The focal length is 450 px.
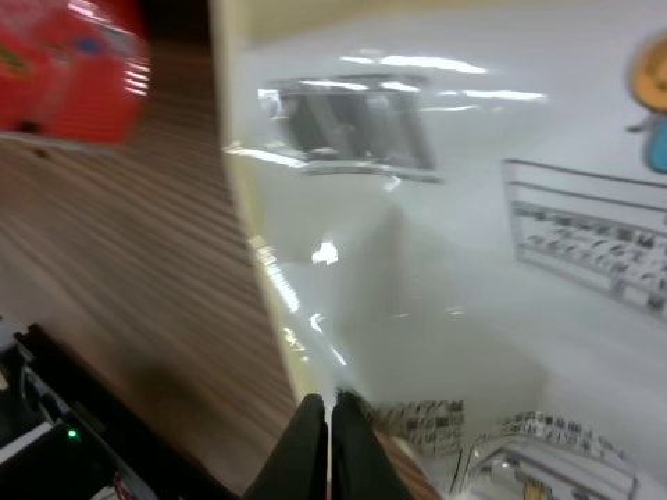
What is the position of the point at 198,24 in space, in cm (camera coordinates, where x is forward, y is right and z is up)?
(12.1, -3.7, 6.1)

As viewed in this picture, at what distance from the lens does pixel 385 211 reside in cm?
10.7

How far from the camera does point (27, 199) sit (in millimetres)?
275

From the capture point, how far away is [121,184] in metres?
0.190

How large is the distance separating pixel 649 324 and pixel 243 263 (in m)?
0.118

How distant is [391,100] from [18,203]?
0.290m

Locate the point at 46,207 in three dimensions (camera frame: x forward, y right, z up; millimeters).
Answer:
(260, -168, 25)

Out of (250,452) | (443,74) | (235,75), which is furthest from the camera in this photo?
(250,452)

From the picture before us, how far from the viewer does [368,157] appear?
0.105m

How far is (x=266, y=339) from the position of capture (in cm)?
17.4

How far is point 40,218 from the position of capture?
0.276m

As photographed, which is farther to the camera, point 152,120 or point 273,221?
point 152,120

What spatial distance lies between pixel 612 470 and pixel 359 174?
0.088m

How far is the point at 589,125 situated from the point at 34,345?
18.66 inches

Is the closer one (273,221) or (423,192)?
(423,192)

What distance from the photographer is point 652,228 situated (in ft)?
0.257

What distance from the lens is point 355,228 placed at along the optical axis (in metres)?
0.112

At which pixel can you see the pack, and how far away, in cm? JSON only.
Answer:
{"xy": [487, 278], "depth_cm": 10.2}
